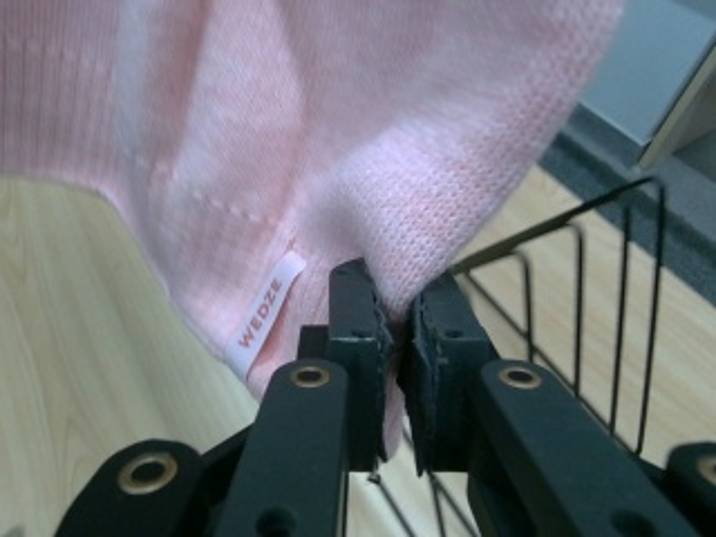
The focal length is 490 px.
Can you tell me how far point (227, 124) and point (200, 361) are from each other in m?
0.261

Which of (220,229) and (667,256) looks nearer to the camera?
(220,229)

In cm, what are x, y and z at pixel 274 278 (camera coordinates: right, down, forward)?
(-2.5, 0.3, 14.4)

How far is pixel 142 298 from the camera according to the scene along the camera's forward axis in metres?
0.385

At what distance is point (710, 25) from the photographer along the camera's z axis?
3.609ft

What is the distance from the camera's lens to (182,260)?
15.9 centimetres

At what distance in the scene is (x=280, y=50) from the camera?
123mm

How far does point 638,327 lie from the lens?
1.282ft

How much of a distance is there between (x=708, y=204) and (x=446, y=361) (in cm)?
155.6

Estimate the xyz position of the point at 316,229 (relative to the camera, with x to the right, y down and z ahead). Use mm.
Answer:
(-11, -10, 128)

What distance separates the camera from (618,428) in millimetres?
341

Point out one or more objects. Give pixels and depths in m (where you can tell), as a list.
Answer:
- small white label (262, 312): 0.149 m
- beanie (298, 144): 0.132 m
- wire rack (578, 303)

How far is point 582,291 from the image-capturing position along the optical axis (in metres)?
0.399

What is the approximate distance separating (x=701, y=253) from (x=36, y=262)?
138.1 centimetres

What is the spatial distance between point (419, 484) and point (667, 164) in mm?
1454

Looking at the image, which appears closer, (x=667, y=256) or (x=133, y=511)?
(x=133, y=511)

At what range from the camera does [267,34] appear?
0.404 ft

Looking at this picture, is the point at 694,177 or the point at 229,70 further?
the point at 694,177
